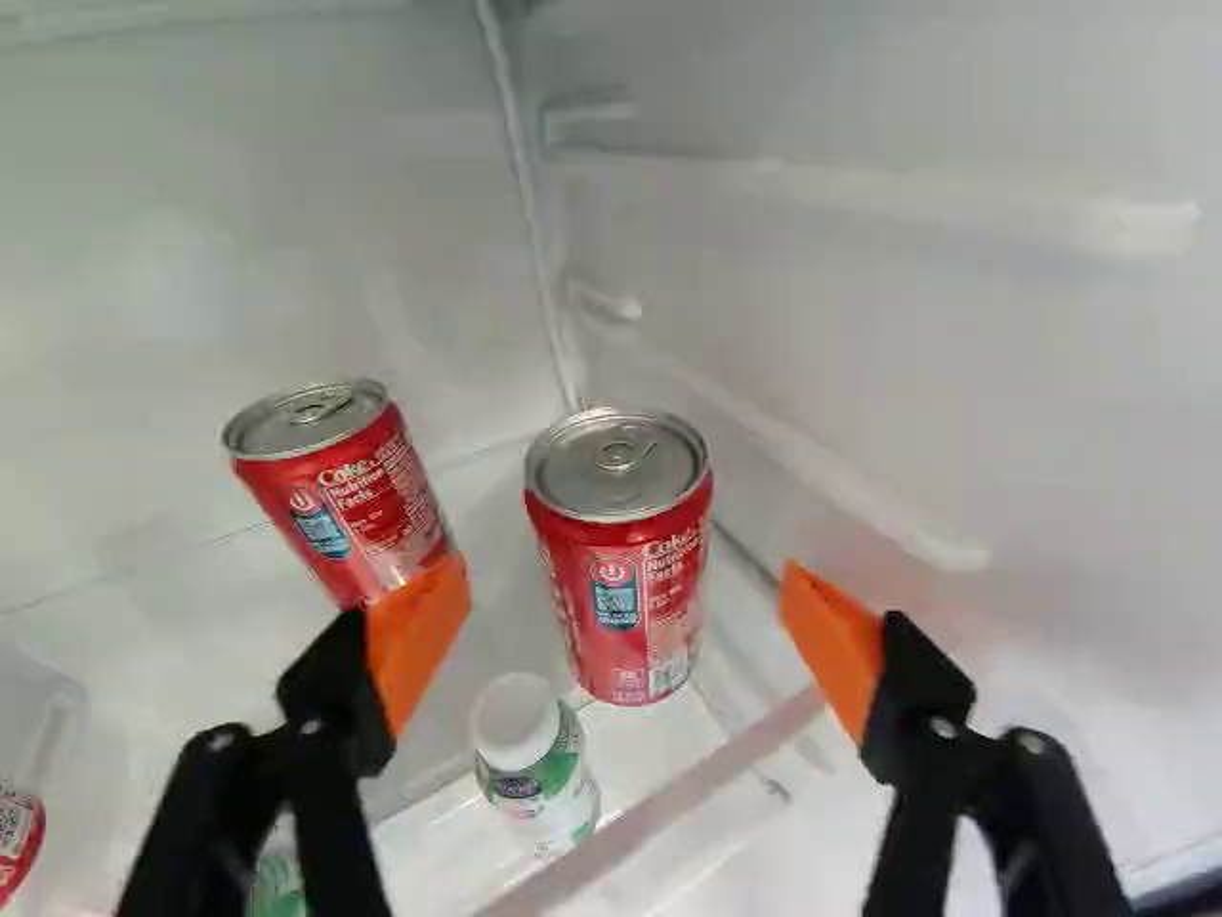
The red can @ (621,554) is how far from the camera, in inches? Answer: approximately 4.7 in
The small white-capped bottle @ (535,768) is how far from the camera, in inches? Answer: approximately 8.2 in
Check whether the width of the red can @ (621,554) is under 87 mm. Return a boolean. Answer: true
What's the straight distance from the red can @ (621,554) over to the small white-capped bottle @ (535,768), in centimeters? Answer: approximately 14.9 cm
